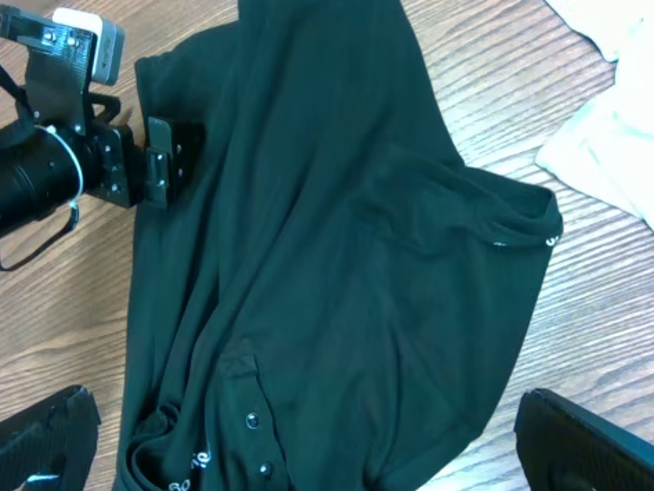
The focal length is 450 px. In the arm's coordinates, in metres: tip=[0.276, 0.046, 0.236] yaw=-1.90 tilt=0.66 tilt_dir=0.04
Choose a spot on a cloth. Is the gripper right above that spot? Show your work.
Cloth: at (651, 150)
Where the gripper would land: (396, 355)
Offset right in the image ≈ 0.173 m
Offset up in the image ≈ 0.136 m
Image right, in the arm's axes = (cos(yaw), sin(yaw)) = (cos(-1.90), sin(-1.90)) = (-0.323, -0.946)
Image up, in the arm's axes = (-sin(yaw), cos(yaw)) = (0.946, -0.323)
Move = offset right × image right + offset up × image up = 0.173 × (-0.323, -0.946) + 0.136 × (0.946, -0.323) = (0.073, -0.208) m
Target = tip + move = (0.276, 0.046) + (0.073, -0.208) = (0.349, -0.162) m
Distance to move = √(0.073² + (-0.208)²) = 0.220 m
Lined up (within 0.02 m)? 0.220 ≥ 0.02, so no
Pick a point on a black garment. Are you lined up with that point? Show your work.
Black garment: at (342, 257)
Where the gripper would land: (396, 355)
Offset right in the image ≈ -0.038 m
Offset up in the image ≈ 0.071 m
Image right, in the arm's axes = (cos(yaw), sin(yaw)) = (cos(-1.90), sin(-1.90)) = (-0.323, -0.946)
Image up, in the arm's axes = (-sin(yaw), cos(yaw)) = (0.946, -0.323)
Move = offset right × image right + offset up × image up = -0.038 × (-0.323, -0.946) + 0.071 × (0.946, -0.323) = (0.079, 0.013) m
Target = tip + move = (0.276, 0.046) + (0.079, 0.013) = (0.355, 0.059) m
Distance to move = √(0.079² + 0.013²) = 0.080 m
Lined up (within 0.02 m)? 0.080 ≥ 0.02, so no
